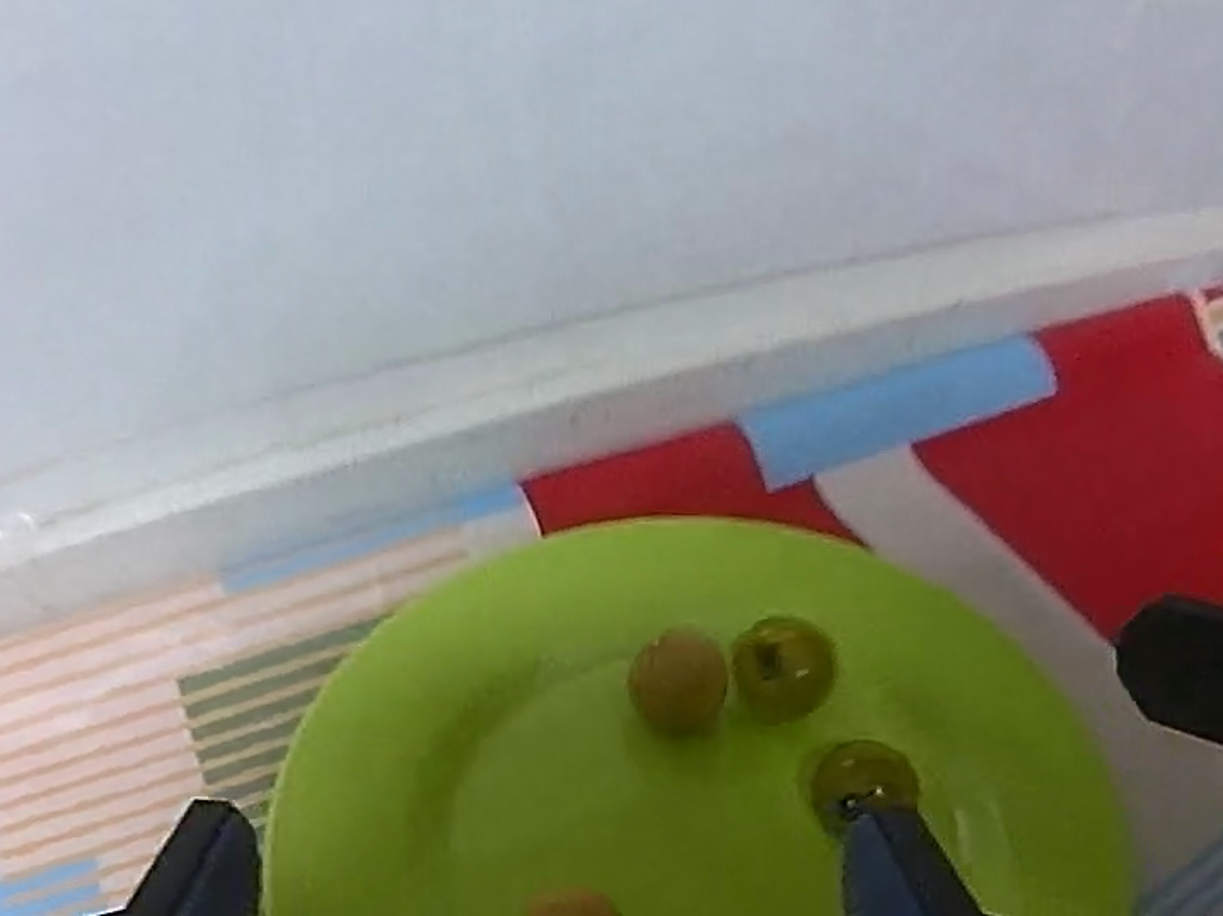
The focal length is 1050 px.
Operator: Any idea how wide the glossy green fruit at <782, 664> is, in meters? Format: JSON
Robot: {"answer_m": 0.029}
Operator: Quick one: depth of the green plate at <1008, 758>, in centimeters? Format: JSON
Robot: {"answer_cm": 26.4}
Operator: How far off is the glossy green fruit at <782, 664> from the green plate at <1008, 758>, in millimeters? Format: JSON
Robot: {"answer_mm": 69}
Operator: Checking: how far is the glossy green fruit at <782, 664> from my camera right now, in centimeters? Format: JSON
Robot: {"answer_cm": 27.8}
